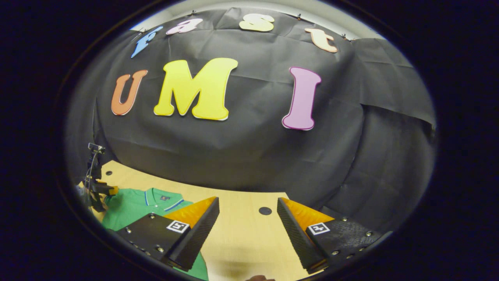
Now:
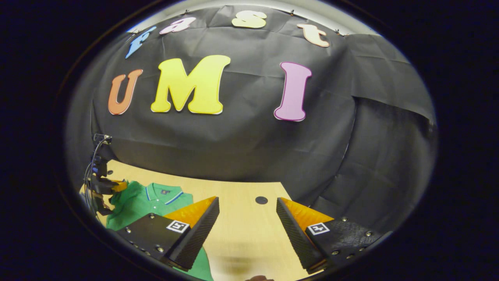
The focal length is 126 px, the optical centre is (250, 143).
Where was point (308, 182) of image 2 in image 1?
[313, 193]
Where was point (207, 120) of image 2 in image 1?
[212, 126]
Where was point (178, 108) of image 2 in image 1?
[182, 112]
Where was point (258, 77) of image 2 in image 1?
[266, 82]
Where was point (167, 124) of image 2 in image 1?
[170, 128]
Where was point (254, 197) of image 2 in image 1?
[257, 207]
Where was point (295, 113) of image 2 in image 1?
[304, 121]
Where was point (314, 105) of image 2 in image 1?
[323, 114]
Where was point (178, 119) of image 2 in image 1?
[181, 123]
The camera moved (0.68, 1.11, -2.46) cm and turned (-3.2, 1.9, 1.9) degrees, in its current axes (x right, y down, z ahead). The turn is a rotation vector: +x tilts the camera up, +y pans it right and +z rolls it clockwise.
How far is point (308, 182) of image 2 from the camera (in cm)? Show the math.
In image 1: (313, 193)
Lens distortion: too large to triangulate
Depth by eye ≈ 64.8 cm
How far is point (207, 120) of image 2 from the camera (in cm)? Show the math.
In image 1: (212, 126)
Lens distortion: small
With the camera's turn undone = (212, 126) rotated by (3.2, -1.9, -1.9) degrees = (206, 120)
Disparity in x = 206 - 207 = -1 px, too small to triangulate
Depth by eye ≈ 48.7 cm
